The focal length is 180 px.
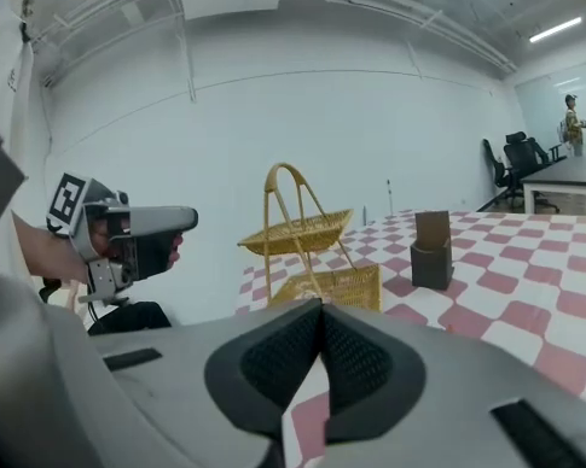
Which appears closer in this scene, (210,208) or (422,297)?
(422,297)

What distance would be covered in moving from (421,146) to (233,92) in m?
1.966

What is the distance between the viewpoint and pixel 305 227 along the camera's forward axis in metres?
0.422

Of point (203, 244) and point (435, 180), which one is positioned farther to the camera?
point (435, 180)

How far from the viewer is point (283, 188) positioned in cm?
141.6

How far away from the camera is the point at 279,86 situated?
1262 mm

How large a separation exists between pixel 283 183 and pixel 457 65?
351.8cm

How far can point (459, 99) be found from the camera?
60.29 inches

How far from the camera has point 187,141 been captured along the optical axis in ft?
4.079

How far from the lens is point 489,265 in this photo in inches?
10.92

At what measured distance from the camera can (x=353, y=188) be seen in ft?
4.952

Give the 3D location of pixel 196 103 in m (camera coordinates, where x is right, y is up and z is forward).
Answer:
(-0.829, 1.018, 1.196)

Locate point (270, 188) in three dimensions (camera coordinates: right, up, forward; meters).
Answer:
(-0.037, 0.070, 0.282)

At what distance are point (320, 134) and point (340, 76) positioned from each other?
68.6 centimetres

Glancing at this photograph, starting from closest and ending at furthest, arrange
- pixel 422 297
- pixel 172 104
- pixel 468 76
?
pixel 422 297, pixel 172 104, pixel 468 76

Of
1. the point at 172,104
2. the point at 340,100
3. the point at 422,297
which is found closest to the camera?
the point at 422,297

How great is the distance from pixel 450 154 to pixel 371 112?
125.2 cm

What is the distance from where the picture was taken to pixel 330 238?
0.259 m

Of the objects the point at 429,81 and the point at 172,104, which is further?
the point at 429,81

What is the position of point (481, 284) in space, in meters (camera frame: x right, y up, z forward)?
(0.375, -0.120, 0.255)

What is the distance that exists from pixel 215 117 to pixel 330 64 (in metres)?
1.196

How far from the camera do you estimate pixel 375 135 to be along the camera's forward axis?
1457 millimetres

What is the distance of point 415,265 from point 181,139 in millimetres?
1656
